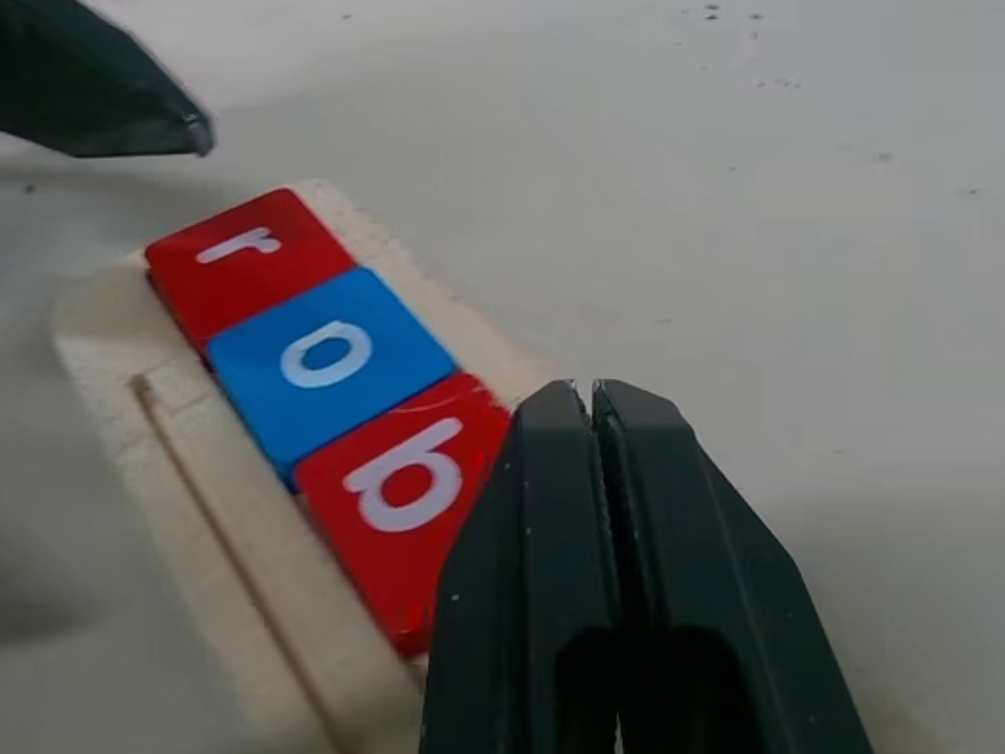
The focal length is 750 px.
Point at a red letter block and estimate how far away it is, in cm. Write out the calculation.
Location: (263, 252)
Edge pixels: (166, 301), (316, 220)
Apparent span = sqrt((316 - 166)^2 + (301 - 220)^2) = 170 px
True span ≈ 3.0 cm
Depth = focal length * true span / apparent span = 750 * 3.0 / 170 = 13.2 cm
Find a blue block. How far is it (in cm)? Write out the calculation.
Location: (322, 362)
Edge pixels: (242, 418), (404, 304)
Apparent span = sqrt((404 - 242)^2 + (418 - 304)^2) = 198 px
True span ≈ 3.1 cm
Depth = focal length * true span / apparent span = 750 * 3.1 / 198 = 11.7 cm
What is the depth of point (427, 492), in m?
0.098
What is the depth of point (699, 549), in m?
0.064
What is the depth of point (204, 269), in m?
0.130
